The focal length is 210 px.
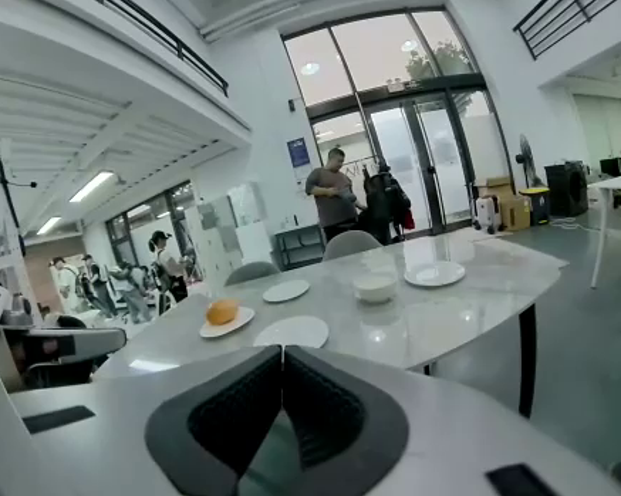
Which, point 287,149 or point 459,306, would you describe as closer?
point 459,306

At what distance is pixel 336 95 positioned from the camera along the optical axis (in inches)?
130.93

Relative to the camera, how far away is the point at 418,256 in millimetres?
709

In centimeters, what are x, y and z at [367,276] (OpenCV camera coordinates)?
(14.5, 7.2, 54.0)

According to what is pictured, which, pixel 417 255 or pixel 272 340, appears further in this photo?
pixel 417 255

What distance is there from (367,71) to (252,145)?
252.1cm

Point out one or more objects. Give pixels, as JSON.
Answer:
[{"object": "glass doors", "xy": [397, 147]}]

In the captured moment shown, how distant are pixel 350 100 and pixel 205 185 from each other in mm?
3060

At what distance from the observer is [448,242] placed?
76.6 centimetres

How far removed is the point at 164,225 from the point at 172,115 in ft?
9.736

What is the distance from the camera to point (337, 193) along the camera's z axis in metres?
2.389

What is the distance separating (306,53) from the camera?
10.472 ft

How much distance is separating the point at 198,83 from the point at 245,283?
233.1 centimetres

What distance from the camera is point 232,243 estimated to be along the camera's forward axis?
130.07 inches

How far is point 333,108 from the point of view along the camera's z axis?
335.3cm

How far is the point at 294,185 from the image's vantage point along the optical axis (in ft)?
11.288

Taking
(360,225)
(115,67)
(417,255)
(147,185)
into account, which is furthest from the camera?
(147,185)

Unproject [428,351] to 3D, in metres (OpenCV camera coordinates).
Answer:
(0.180, 0.155, 0.291)
